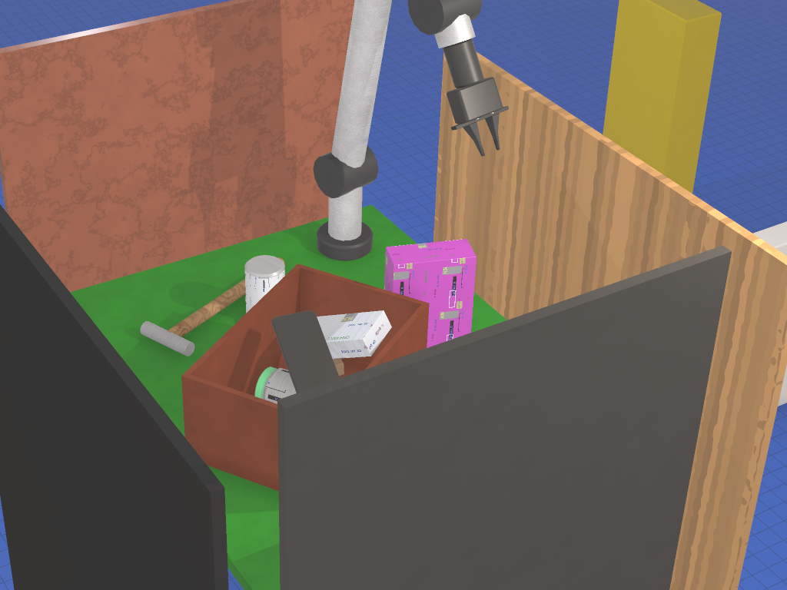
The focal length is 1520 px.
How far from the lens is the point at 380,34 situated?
108.57 inches

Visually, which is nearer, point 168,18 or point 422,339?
point 422,339

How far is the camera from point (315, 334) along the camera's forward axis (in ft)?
8.39

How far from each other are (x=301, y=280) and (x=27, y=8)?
3.75 m

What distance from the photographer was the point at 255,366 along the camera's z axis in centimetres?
265.1

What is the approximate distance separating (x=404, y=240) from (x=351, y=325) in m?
0.56

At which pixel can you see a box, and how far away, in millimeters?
[354,333], 2558 millimeters

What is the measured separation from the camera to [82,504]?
2533 mm

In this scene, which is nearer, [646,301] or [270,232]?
[646,301]

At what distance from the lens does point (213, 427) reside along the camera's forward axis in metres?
2.46

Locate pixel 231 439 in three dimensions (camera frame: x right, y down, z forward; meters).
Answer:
(-0.261, 0.232, 2.452)

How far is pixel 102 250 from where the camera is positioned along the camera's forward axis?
3003 millimetres

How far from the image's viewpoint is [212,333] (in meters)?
2.82

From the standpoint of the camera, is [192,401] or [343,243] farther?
[343,243]

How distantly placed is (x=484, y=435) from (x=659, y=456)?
1.338 ft

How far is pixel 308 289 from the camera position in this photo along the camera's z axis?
2.72 meters

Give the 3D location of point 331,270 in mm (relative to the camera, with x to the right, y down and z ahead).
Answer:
(-123, -50, 3015)

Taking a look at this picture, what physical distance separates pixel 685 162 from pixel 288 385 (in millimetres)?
2314

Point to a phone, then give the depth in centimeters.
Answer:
(304, 349), 253.5 centimeters
